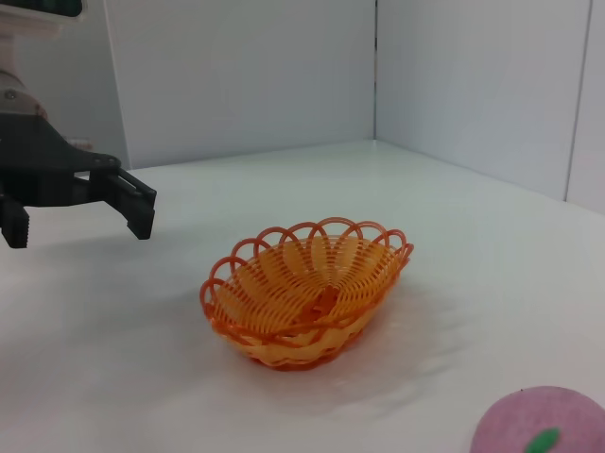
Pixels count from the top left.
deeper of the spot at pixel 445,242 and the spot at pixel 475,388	the spot at pixel 445,242
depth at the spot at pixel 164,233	56.5 cm
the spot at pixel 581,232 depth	53.0 cm
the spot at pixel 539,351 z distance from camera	34.9 cm
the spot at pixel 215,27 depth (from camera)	80.6 cm
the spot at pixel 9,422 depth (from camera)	30.3 cm
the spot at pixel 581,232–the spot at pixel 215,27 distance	55.0 cm
